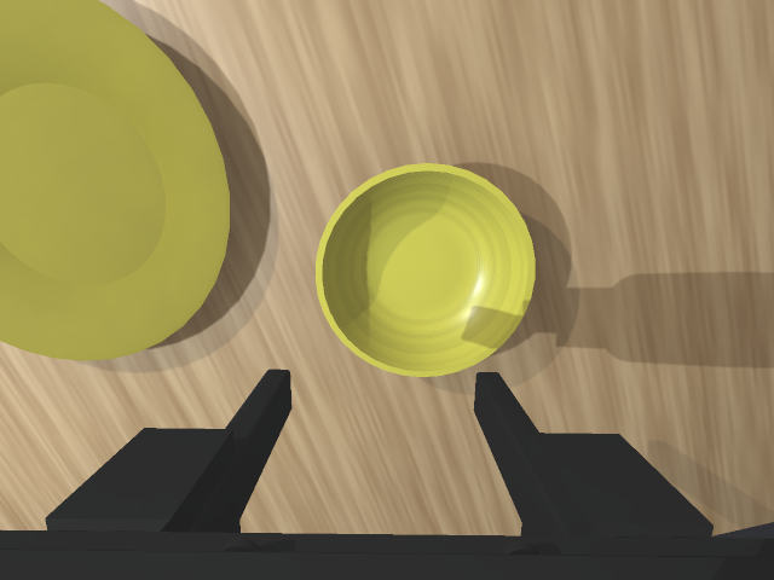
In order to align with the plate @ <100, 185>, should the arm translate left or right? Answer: Left.
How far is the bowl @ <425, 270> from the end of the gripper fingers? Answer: 85 millimetres.
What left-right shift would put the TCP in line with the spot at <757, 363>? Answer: Right 200 millimetres.
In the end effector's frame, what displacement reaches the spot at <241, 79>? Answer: Left 64 millimetres / up 112 millimetres / forward 79 millimetres.
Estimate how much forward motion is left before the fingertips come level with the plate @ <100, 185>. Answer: 79 millimetres.
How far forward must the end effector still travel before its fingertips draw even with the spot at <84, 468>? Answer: 94 millimetres.
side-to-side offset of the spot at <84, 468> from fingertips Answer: Left 181 millimetres.
